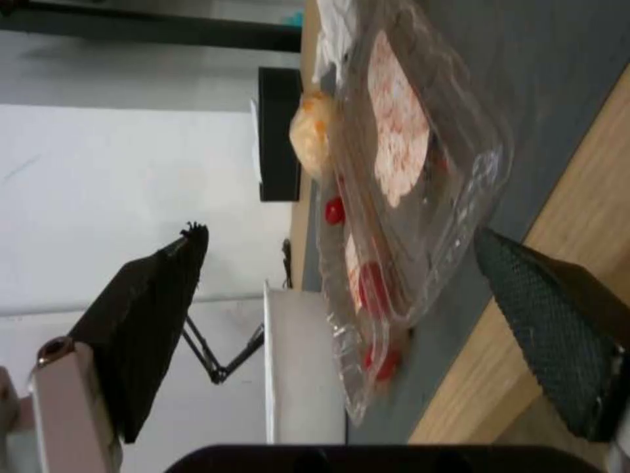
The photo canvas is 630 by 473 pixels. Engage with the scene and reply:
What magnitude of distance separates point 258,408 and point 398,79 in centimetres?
128.3

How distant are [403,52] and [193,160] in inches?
29.61

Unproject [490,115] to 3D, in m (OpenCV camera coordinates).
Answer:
(0.077, -0.040, 0.142)

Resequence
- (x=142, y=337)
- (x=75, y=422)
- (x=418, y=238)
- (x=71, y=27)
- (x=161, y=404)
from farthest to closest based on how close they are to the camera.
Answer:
(x=161, y=404)
(x=71, y=27)
(x=418, y=238)
(x=142, y=337)
(x=75, y=422)

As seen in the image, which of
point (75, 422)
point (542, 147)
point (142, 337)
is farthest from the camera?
point (542, 147)

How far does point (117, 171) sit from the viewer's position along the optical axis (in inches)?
32.68

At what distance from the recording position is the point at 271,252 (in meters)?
1.089

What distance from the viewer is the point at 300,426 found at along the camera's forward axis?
0.350 m

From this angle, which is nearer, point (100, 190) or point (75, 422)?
point (75, 422)

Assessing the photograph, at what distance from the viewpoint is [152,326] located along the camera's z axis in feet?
0.294

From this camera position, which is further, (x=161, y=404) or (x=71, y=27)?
(x=161, y=404)

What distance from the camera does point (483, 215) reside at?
0.147 meters

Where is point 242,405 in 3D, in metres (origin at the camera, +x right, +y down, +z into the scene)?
(-0.298, 0.518, 1.301)

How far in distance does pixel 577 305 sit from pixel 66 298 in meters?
1.299

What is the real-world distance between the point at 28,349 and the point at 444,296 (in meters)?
1.386

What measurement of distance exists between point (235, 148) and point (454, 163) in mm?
767

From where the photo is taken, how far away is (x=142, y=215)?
36.18 inches

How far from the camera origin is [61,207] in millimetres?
854

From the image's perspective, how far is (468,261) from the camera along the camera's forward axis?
6.30 inches

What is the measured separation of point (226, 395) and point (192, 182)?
72.4 centimetres

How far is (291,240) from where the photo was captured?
3.309ft

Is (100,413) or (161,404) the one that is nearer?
(100,413)

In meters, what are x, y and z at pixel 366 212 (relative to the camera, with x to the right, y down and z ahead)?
(0.040, -0.014, 0.257)
